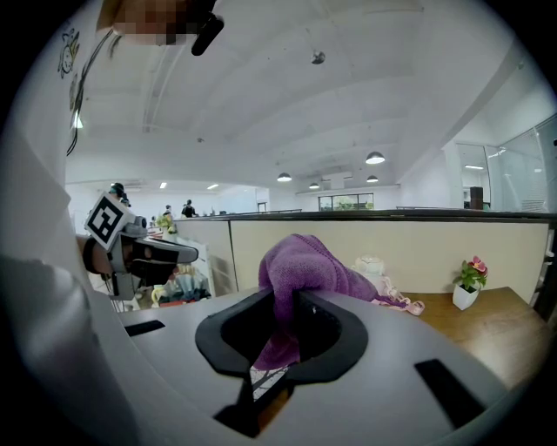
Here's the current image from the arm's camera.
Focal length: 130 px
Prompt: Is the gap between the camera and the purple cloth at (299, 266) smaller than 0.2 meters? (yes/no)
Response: Yes.

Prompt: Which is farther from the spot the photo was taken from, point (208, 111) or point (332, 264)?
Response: point (208, 111)

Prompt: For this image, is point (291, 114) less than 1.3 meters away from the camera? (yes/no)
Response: No.

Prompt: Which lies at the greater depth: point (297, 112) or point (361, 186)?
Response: point (361, 186)

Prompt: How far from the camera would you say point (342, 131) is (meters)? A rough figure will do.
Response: 3.2

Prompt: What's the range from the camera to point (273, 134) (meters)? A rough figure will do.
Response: 3.5

